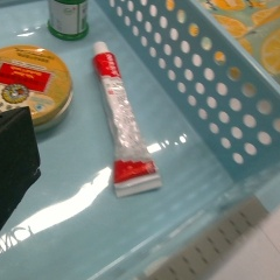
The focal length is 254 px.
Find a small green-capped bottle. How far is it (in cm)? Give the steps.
Position in the image: (68, 18)
Endpoints: (48, 20), (86, 20)
Span in the image = 86 - 48 = 38 px
Real span ≈ 3.5 cm
Depth = focal length * real span / span in the image = 254 * 3.5 / 38 = 23.4 cm
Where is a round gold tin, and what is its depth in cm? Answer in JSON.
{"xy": [19, 85], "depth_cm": 18.1}
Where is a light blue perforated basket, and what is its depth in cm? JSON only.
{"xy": [224, 76], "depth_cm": 17.4}
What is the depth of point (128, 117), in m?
0.192
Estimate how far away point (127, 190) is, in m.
0.181
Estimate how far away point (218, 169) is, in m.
0.208
